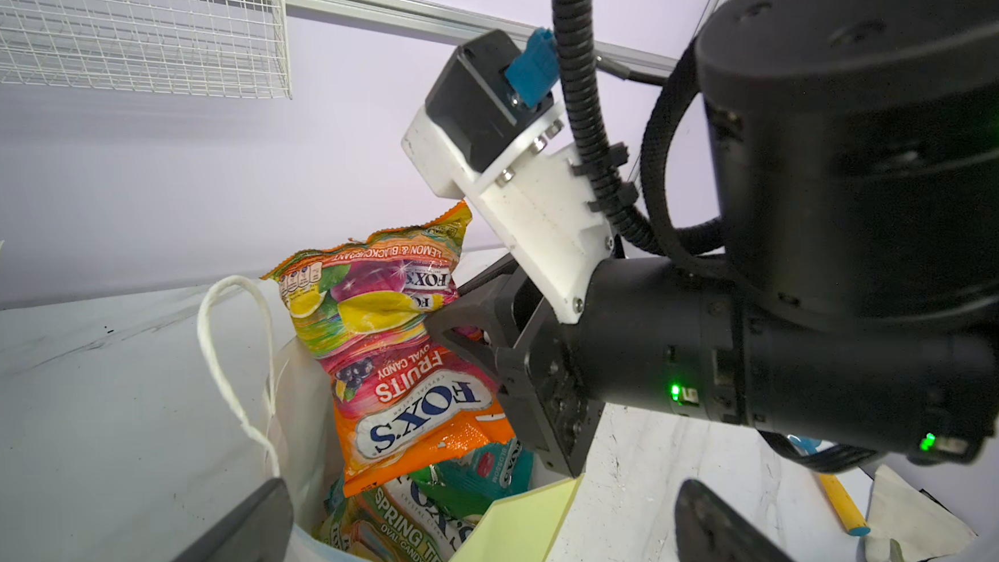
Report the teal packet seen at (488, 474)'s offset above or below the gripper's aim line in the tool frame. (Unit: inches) down: 6.9 in
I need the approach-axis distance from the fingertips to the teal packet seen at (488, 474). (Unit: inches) 5.7 in
